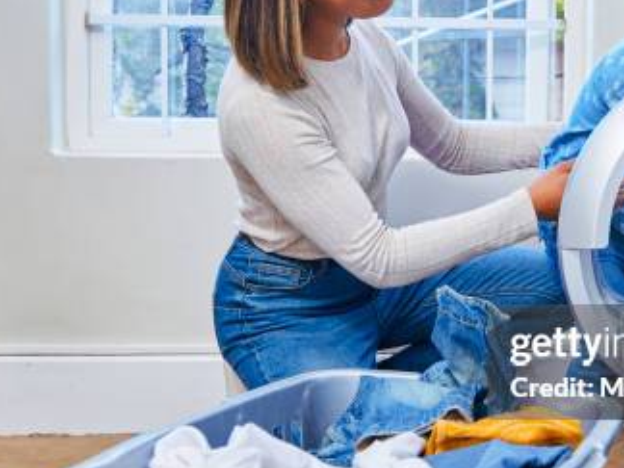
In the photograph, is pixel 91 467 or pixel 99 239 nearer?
pixel 91 467

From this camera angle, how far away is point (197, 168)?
2252mm

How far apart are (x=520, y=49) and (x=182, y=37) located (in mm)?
755

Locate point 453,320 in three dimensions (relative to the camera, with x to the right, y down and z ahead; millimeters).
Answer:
(193, 118, 1458)

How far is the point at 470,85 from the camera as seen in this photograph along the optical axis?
2.39 m

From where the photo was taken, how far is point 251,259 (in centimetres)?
168

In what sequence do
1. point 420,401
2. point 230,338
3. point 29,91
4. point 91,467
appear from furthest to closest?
point 29,91 > point 230,338 > point 420,401 > point 91,467

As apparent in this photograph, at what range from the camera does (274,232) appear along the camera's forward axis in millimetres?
1652

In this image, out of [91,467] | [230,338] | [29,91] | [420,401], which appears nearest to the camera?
[91,467]

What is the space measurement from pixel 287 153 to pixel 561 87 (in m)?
1.05

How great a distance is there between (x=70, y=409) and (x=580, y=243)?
4.23 feet

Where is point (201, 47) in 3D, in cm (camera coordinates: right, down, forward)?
(-24, -41, 239)

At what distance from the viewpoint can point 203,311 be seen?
228cm

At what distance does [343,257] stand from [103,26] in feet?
3.61

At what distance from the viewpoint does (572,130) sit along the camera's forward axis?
1648 mm

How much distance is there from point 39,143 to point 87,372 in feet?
1.60

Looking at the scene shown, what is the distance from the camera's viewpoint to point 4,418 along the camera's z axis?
230cm

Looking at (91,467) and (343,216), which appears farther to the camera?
(343,216)

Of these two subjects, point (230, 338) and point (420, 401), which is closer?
point (420, 401)

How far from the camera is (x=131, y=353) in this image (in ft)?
7.49

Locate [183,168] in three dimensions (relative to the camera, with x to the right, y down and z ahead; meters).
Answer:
(-0.26, -0.14, 2.25)

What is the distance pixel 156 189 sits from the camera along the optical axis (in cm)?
226

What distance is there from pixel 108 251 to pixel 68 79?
383mm
